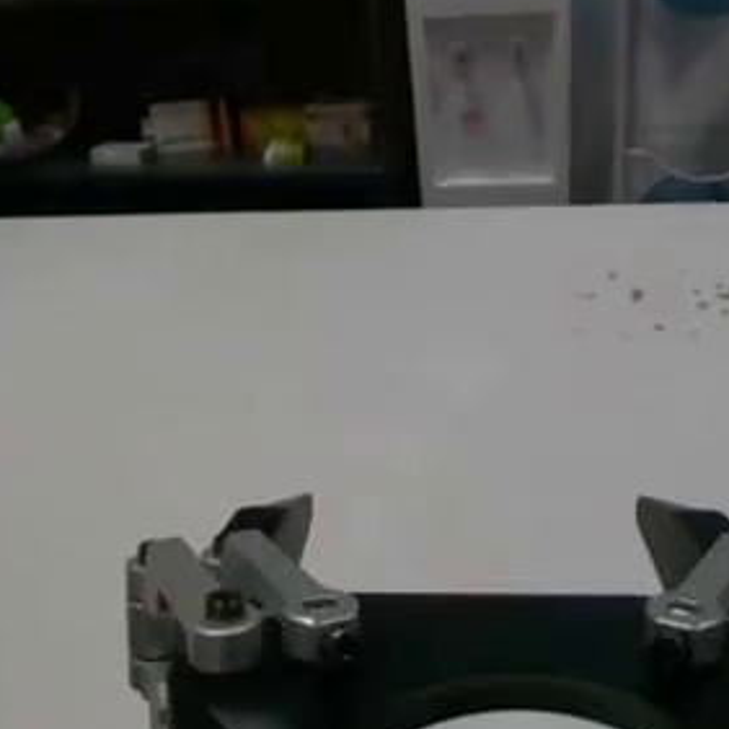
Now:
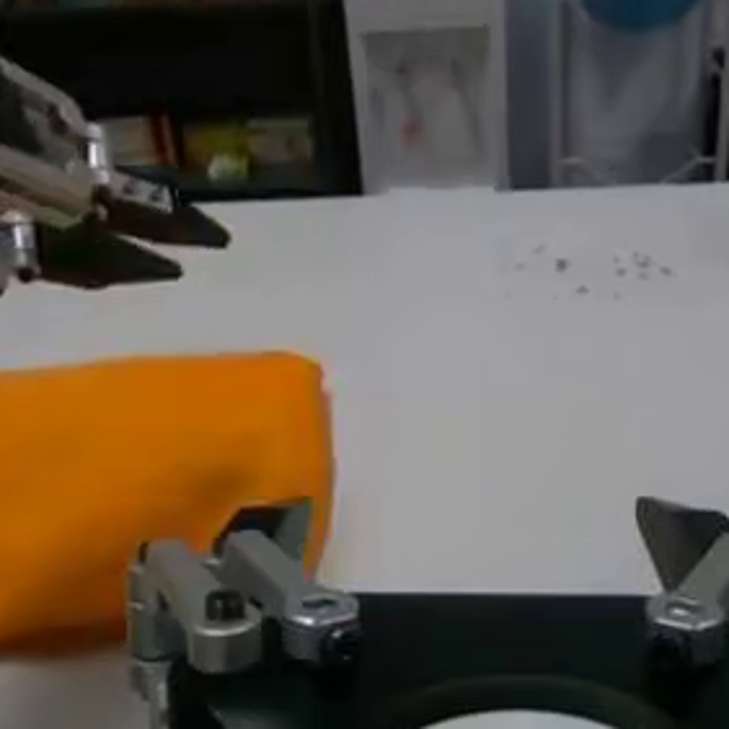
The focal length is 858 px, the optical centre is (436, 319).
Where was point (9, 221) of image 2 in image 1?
moved
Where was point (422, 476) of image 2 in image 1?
[485, 548]
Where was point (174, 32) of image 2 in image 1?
[232, 15]
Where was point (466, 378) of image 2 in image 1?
[533, 429]
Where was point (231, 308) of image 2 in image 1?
[283, 336]
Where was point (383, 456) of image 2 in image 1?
[443, 521]
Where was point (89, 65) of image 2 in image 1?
[147, 49]
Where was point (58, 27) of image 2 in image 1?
[117, 10]
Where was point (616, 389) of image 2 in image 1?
[698, 448]
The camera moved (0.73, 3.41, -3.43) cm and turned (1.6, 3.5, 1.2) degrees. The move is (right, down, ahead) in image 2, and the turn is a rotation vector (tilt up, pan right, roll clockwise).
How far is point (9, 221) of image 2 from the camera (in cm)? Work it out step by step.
Same point in image 1: it moved, so can't triangulate
Depth ≈ 26.0 cm
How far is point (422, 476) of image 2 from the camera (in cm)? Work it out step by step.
Same point in image 1: (485, 548)
Lens distortion: small
Corrected for the turn = (485, 548) rotated by (-1.6, -3.5, -1.2) degrees = (438, 573)
Shift in y = 573 - 476 = 97 px
Pixels from centre = 573 - 319 = 254 px
Depth = (focal length · move down - pixels from centre · move ahead) / shift = (858 · 3.41 - 254 · (-3.43)) / 97 = (2925.78 - (-871.22)) / 97 = 3797 / 97 = 39.1 cm
